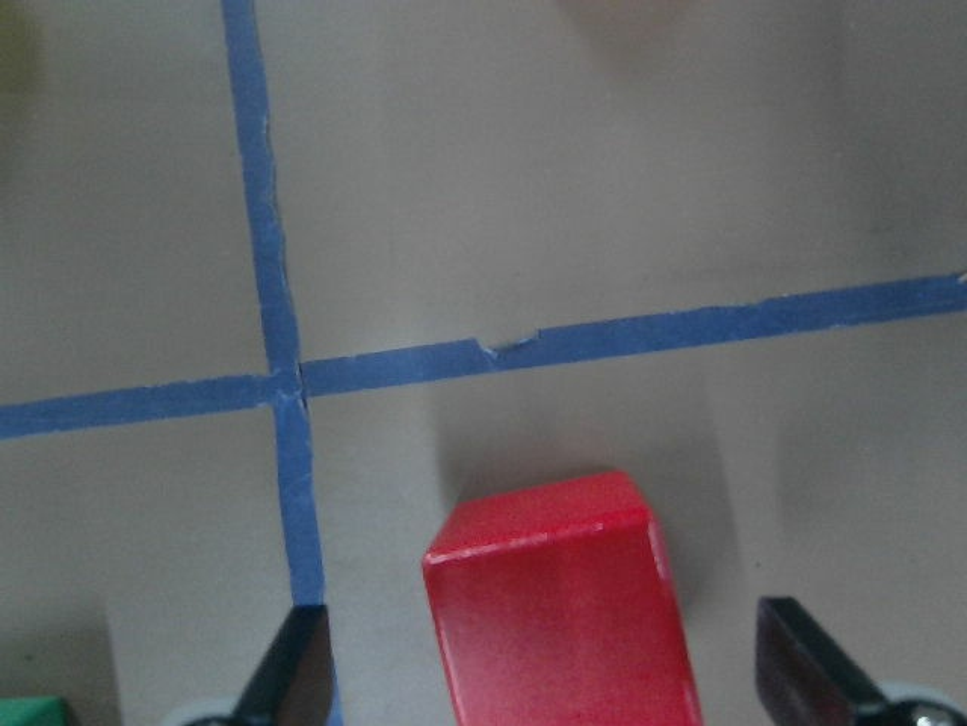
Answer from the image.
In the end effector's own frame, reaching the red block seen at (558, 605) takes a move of 0.1 in right, 0.4 in up and 0.7 in back.
